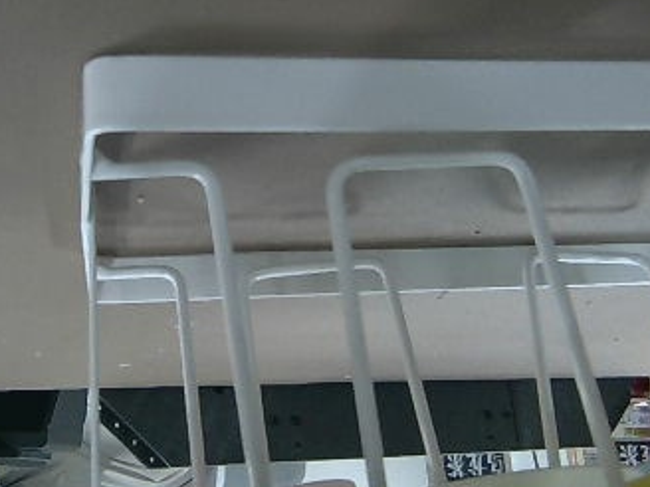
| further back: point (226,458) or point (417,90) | Point (226,458) |
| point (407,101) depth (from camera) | 16.7 cm |
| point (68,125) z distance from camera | 18.3 cm |
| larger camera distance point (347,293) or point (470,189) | Point (470,189) |
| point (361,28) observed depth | 15.8 cm |
